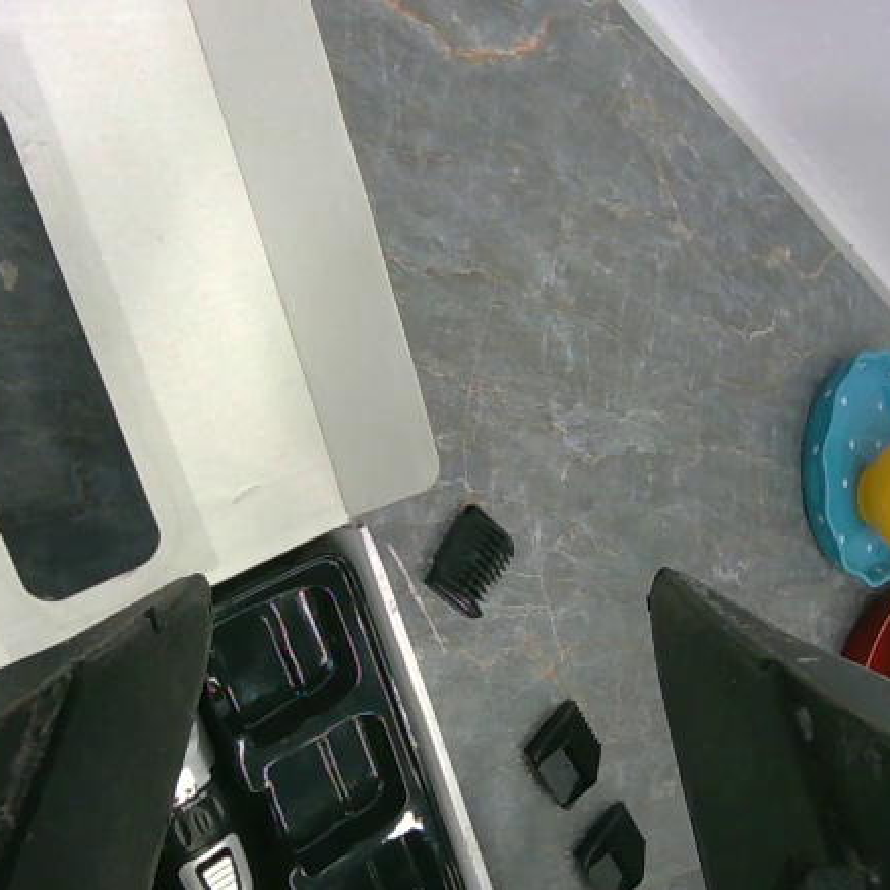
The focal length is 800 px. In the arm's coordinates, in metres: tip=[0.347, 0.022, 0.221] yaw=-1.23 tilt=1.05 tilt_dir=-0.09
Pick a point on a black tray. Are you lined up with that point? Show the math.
Black tray: pixel (352, 854)
Where the gripper would land, going straight down: (172, 557)
Gap right in the image ≈ 0.082 m
Gap up in the image ≈ -0.128 m
Image right, in the arm's axes = (cos(yaw), sin(yaw)) = (cos(-1.23), sin(-1.23)) = (0.334, -0.942)
Image up, in the arm's axes = (-sin(yaw), cos(yaw)) = (0.942, 0.334)
Move = gap right * image right + gap up * image up = 0.082 * (0.334, -0.942) + (-0.128) * (0.942, 0.334) = (-0.093, -0.120) m
New position = tip + move = (0.347, 0.022) + (-0.093, -0.120) = (0.254, -0.098) m
Distance to move = sqrt((-0.093)^2 + (-0.120)^2) = 0.152 m
Lined up (within 0.02 m)? 0.152 >= 0.02, so no
